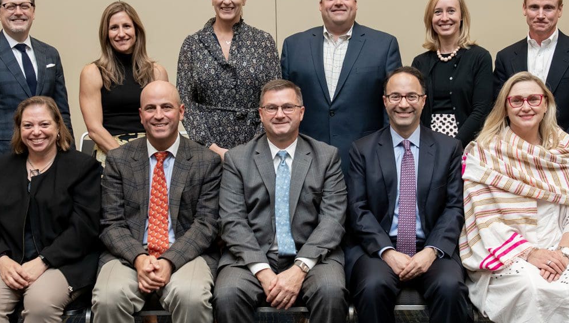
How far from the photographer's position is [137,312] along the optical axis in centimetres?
263

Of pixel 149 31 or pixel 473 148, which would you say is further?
pixel 149 31

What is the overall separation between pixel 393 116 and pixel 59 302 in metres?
1.55

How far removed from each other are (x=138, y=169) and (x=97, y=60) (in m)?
0.73

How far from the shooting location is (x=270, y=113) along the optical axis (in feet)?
9.32

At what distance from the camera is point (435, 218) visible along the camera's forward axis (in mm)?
2875

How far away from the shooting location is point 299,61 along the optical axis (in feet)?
10.9

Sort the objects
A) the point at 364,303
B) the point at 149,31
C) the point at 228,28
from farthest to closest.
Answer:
the point at 149,31, the point at 228,28, the point at 364,303

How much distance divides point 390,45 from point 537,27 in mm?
770

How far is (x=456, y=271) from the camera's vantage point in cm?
265

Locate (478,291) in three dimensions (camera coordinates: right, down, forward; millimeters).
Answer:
(774, 519, 2700)

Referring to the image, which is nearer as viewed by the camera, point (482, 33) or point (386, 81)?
point (386, 81)

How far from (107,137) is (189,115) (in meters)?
0.41

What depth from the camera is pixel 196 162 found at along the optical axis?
2889 millimetres

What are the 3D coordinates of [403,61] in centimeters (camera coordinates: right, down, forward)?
(102, -85, 589)

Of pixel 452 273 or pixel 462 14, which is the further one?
pixel 462 14

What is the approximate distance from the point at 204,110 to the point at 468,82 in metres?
1.27

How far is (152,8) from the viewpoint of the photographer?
5793 millimetres

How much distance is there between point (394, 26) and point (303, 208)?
11.1 feet

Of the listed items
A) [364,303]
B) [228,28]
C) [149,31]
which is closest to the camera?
[364,303]

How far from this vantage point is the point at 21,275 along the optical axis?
2617 mm

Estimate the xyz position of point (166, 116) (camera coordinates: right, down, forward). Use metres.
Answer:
(-0.49, -0.19, 2.83)

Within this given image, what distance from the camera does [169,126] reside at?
284 cm
